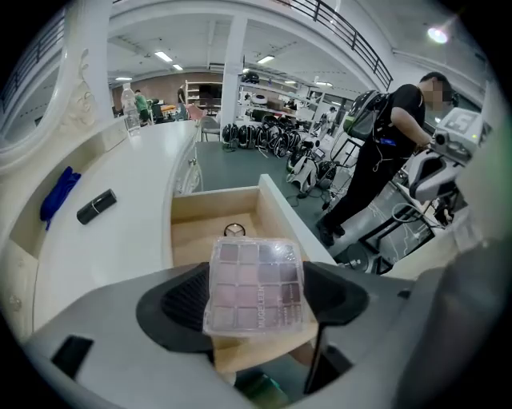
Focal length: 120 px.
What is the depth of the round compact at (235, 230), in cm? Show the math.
Physical size ≈ 4.9 cm
Opposite edges: (224, 230), (245, 230)
Apparent size = 245 − 224 = 21 px
Distance from the camera = focal length × physical size / apparent size = 120 × 4.9 / 21 = 28.0 cm
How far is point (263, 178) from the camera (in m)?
0.287
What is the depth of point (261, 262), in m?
0.096
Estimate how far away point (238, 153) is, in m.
2.047
